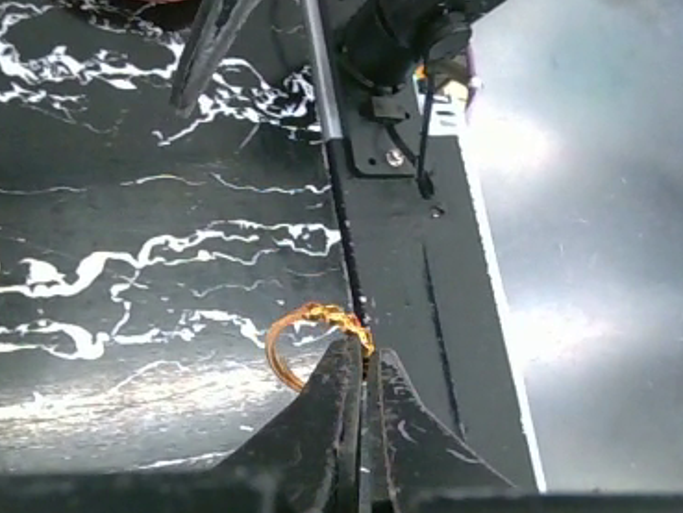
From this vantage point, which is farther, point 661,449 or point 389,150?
point 661,449

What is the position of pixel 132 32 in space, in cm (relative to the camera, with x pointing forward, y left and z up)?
(50.1, 14.2, 15.2)

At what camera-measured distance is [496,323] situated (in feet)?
1.848

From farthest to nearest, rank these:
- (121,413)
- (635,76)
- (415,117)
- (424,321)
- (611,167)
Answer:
(635,76) → (611,167) → (415,117) → (424,321) → (121,413)

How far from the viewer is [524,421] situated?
0.550 meters

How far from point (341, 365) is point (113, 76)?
1.339ft

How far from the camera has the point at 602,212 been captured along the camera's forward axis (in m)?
0.659

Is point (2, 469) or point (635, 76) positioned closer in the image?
point (2, 469)

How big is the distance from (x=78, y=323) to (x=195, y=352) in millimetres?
71

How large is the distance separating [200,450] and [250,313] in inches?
3.67

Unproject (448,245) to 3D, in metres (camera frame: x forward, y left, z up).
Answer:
(0.563, -0.084, 0.008)

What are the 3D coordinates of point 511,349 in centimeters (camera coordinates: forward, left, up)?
(56.5, -13.5, -7.4)

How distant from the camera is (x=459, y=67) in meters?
0.618

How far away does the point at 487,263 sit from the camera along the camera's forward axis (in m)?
0.576

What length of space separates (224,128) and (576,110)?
13.98 inches

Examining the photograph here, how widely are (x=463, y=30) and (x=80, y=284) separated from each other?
290mm

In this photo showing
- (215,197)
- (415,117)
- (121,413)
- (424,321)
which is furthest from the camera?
(415,117)

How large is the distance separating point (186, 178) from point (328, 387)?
1.287 feet

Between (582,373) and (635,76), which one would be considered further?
(635,76)

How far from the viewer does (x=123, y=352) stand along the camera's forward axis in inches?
17.23

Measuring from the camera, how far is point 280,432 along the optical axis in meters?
0.096

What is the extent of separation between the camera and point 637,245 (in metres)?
0.668

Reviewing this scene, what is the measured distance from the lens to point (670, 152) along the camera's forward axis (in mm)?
731
